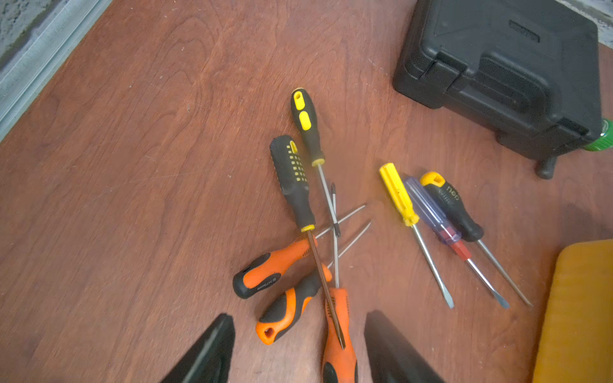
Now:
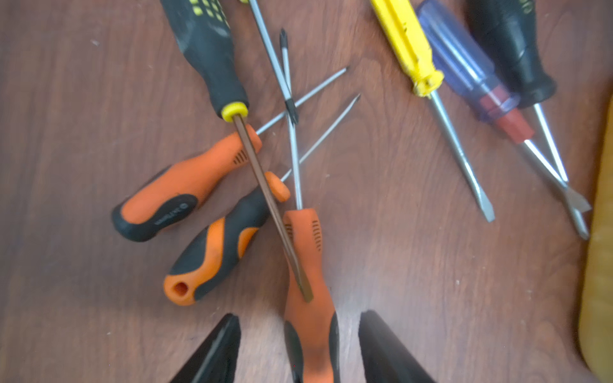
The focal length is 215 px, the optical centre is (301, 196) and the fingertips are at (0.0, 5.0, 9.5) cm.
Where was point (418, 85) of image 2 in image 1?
[405, 220]
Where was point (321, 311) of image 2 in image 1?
[350, 356]
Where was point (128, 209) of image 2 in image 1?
[246, 279]
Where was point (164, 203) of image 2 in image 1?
[266, 277]
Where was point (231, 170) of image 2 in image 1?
[299, 259]
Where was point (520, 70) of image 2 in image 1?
[463, 225]
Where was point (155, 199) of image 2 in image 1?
[263, 274]
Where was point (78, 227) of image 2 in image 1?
[199, 284]
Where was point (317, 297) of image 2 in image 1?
[348, 347]
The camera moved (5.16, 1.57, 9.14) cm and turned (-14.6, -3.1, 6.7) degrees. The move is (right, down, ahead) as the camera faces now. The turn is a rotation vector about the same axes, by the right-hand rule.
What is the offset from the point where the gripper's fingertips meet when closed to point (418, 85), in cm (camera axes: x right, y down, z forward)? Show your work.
Same point in image 1: (405, 220)
Lens distortion: small, but non-square pixels can throw off triangulation
Depth ≈ 13.2 cm
Right of the camera ≈ 7.2 cm
Down from the camera ≈ -6.4 cm
Offset = (right, down, depth) - fingertips = (7.2, -6.4, 13.2) - (0.0, 5.0, 9.5) = (7.2, -11.4, 3.7) cm
If I closed now, would that point be between the fingertips? no
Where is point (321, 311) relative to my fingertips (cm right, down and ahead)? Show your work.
Same point in image 1: (350, 356)
Lens distortion: small
Without the rotation = (350, 356) rotated by (14.6, 3.1, -6.7) degrees = (368, 279)
Parallax in x = 368 - 321 = 47 px
Pixels from centre = 368 - 301 = 67 px
Depth = (focal length * move right - pixels from centre * move ahead) / parallax = (215 * 5.16 - 67 * 9.14) / 47 = (1109.4 - 612.38) / 47 = 497.02 / 47 = 10.6 cm
Right of the camera ≈ 0.9 cm
Down from the camera ≈ 5.3 cm
Offset = (right, down, depth) - fingertips = (0.9, 5.3, 10.6) - (0.0, 5.0, 9.5) = (0.9, 0.3, 1.1) cm
If I closed now, would that point be between the fingertips? maybe
